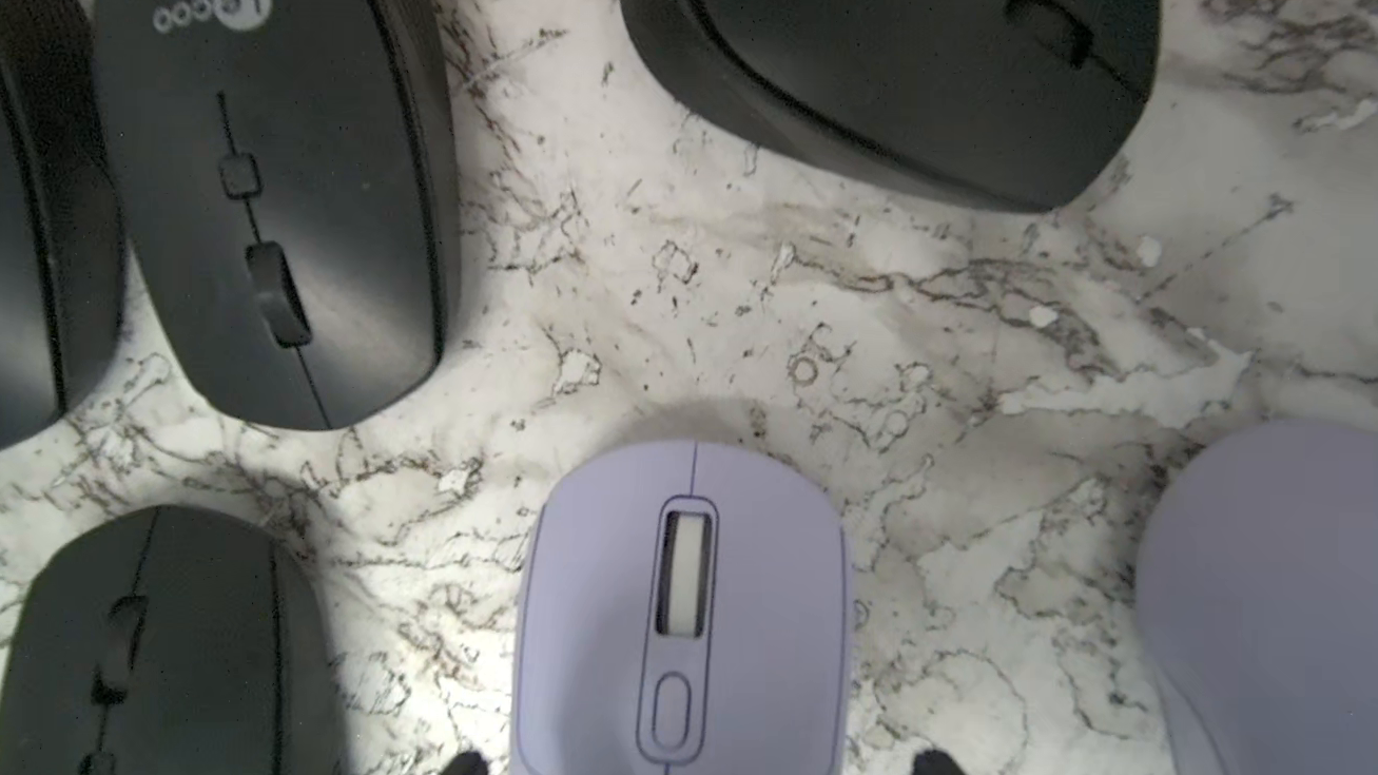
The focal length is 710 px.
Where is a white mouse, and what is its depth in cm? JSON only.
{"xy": [685, 583], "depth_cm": 11.4}
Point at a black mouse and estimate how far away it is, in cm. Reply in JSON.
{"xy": [890, 3], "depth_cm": 11.6}
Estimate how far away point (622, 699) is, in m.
0.111
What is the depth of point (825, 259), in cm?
14.3
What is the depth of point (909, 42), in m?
0.116
